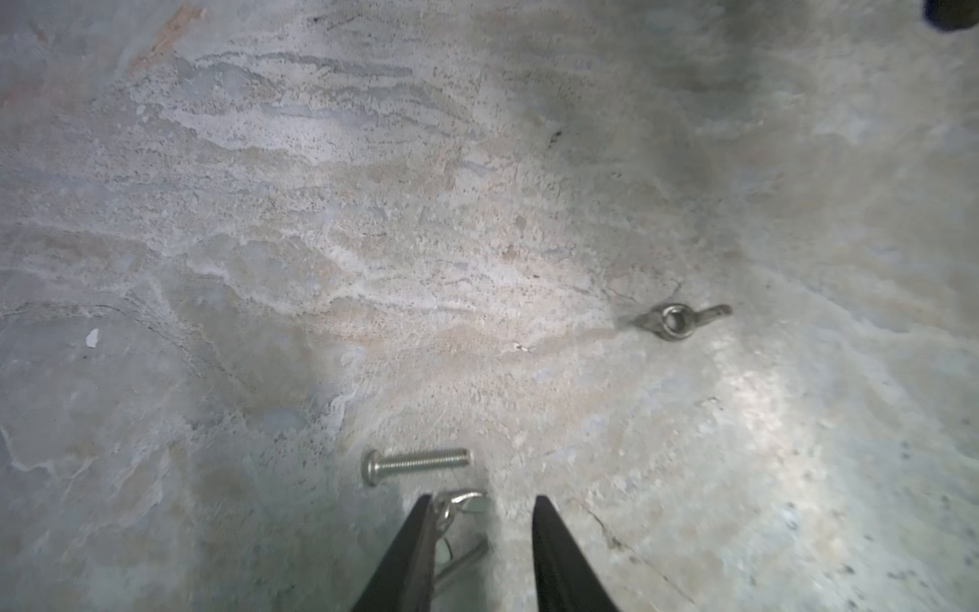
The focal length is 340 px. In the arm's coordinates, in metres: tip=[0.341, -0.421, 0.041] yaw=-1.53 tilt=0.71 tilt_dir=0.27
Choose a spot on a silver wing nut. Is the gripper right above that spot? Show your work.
Silver wing nut: pixel (465, 498)
Going straight down, the gripper lands at: (501, 477)
Error right in the image ≈ -0.013 m
Error up in the image ≈ -0.007 m
Image right, in the arm's axes = (cos(yaw), sin(yaw)) = (cos(-1.53), sin(-1.53)) = (0.041, -0.999)
Image up, in the arm's axes = (-sin(yaw), cos(yaw)) = (0.999, 0.041)
Move = error right * image right + error up * image up = -0.013 * (0.041, -0.999) + (-0.007) * (0.999, 0.041) = (-0.008, 0.013) m
Goal = tip + move = (0.341, -0.421) + (-0.008, 0.013) = (0.333, -0.408) m
Distance to move = sqrt((-0.008)^2 + 0.013^2) = 0.015 m
Lined up (within 0.02 m)? 0.015 < 0.02, so yes
